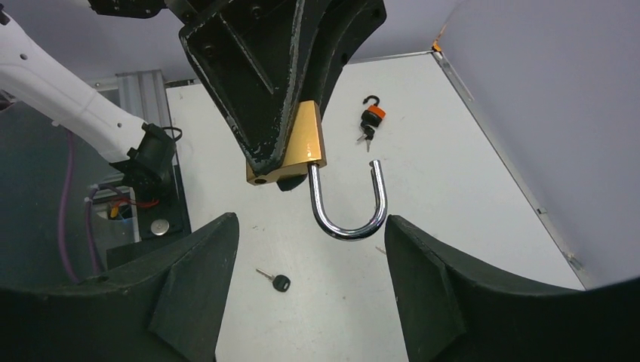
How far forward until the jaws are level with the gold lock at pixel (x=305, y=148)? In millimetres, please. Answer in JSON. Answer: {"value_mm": 18}
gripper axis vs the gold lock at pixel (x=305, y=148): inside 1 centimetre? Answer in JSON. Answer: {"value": false}
